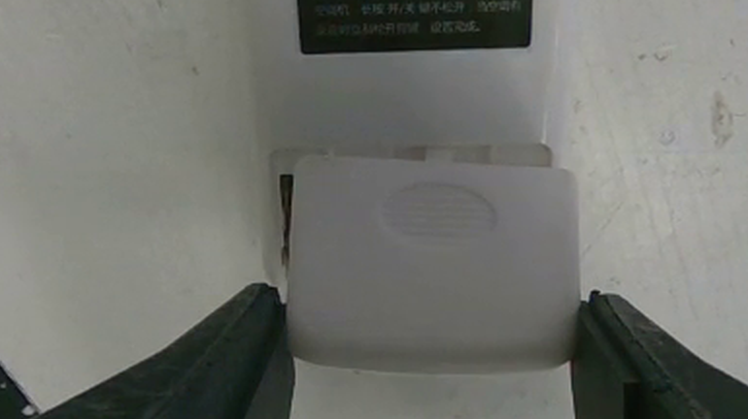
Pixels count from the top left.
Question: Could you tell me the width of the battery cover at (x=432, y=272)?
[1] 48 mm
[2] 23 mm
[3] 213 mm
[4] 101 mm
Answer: [1] 48 mm

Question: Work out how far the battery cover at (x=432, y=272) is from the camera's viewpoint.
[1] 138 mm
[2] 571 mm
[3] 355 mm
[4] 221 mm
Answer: [1] 138 mm

